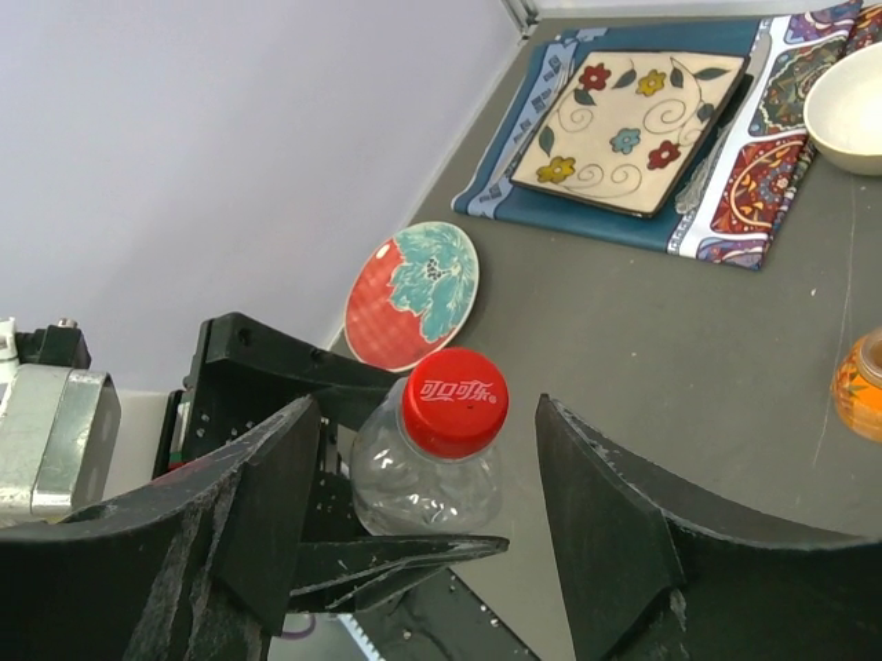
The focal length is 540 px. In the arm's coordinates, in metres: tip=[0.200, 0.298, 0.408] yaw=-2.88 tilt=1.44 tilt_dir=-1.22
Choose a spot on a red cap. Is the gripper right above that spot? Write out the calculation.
Red cap: at (455, 402)
Spot straight below the gripper: (427, 408)
Offset right in the picture ≈ 0.008 m
Offset up in the picture ≈ 0.001 m
Picture right, in the arm's axes = (cos(yaw), sin(yaw)) = (cos(-2.88), sin(-2.88)) = (-0.966, -0.259)
Picture up, in the arm's axes = (-sin(yaw), cos(yaw)) = (0.259, -0.966)
Move = offset right · picture right + offset up · picture up = 0.008 · (-0.966, -0.259) + 0.001 · (0.259, -0.966) = (-0.007, -0.003) m
New position = tip + move = (0.200, 0.298) + (-0.007, -0.003) = (0.193, 0.295) m
Distance to move = √((-0.007)² + (-0.003)²) = 0.008 m
Lined up (within 0.02 m)? 0.008 < 0.02, so yes
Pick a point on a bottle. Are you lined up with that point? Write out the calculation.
Bottle: at (418, 464)
Spot straight below the gripper: (427, 408)
Offset right in the picture ≈ -0.026 m
Offset up in the picture ≈ -0.003 m
Picture right, in the arm's axes = (cos(yaw), sin(yaw)) = (cos(-2.88), sin(-2.88)) = (-0.966, -0.259)
Picture up, in the arm's axes = (-sin(yaw), cos(yaw)) = (0.259, -0.966)
Move = offset right · picture right + offset up · picture up = -0.026 · (-0.966, -0.259) + (-0.003) · (0.259, -0.966) = (0.024, 0.010) m
New position = tip + move = (0.200, 0.298) + (0.024, 0.010) = (0.224, 0.308) m
Distance to move = √(0.024² + 0.010²) = 0.026 m
Lined up (within 0.02 m)? 0.026 ≥ 0.02, so no
